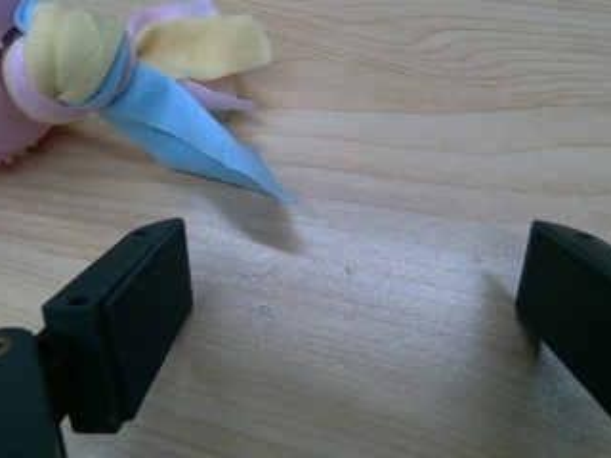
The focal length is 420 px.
* **lens-to-point [109, 117] distance:** 11 centimeters
* **foreground pick, point [573, 121] vs point [96, 39]:** Point [96, 39]
* **farther of point [608, 25] and point [140, 92]:** Point [608, 25]
* **proximity winner point [195, 365] vs point [581, 39]:** Point [195, 365]
